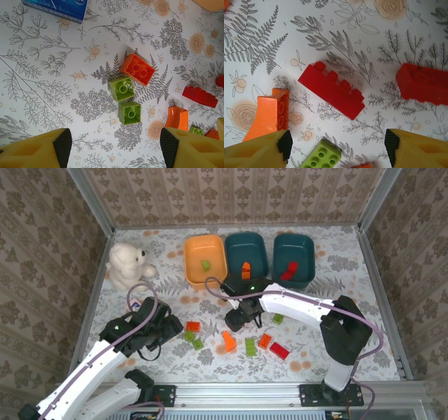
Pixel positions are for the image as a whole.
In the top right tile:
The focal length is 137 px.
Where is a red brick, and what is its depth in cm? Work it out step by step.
Position in the image: (332, 89)
Opposite edges: (306, 68), (361, 110)
Apparent size = √((361 - 306)² + (110 - 68)²) = 69 px
True size ≈ 6.2 cm
Distance = focal length × true size / apparent size = 137 × 6.2 / 69 = 12.3 cm
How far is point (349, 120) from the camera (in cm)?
16.2
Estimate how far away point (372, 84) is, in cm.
15.3
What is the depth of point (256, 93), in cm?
15.7
